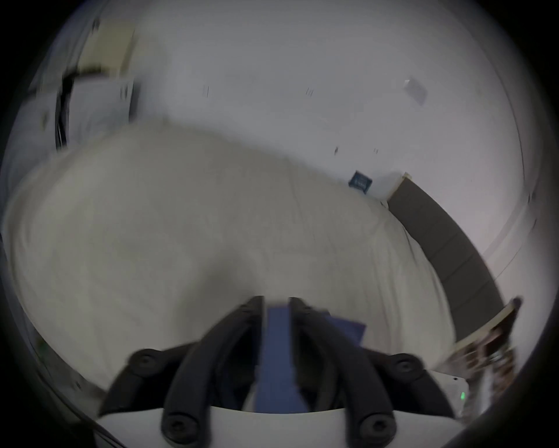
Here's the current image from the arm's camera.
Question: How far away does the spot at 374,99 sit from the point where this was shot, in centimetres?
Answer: 77.5 centimetres

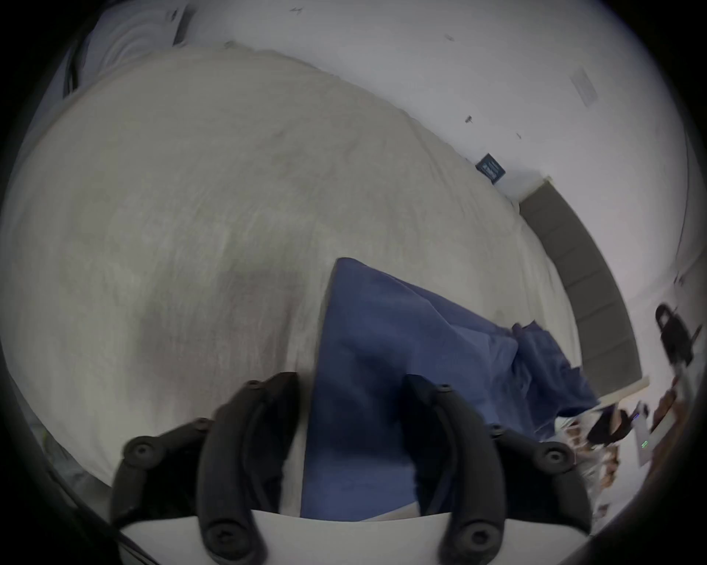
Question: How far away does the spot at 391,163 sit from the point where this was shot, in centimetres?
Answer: 27.2 centimetres

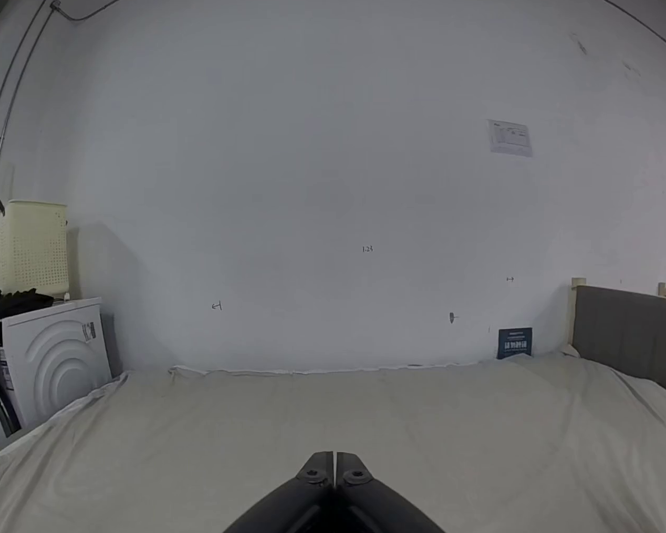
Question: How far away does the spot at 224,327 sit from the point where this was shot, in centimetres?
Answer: 121.1 centimetres

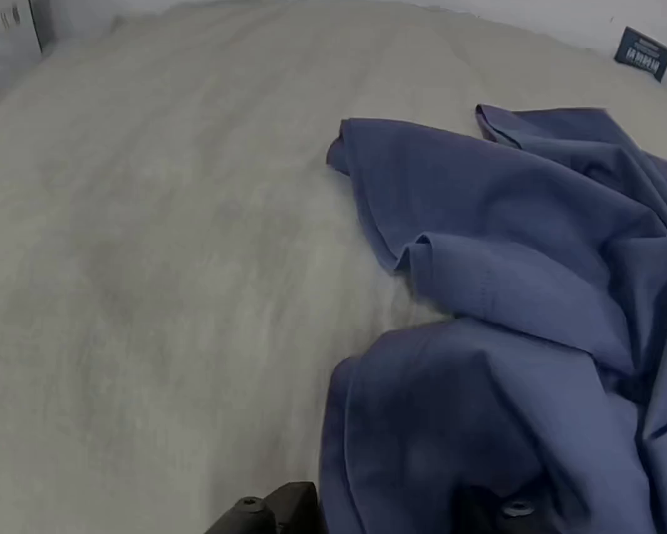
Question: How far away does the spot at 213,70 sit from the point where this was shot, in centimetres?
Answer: 27.8 centimetres

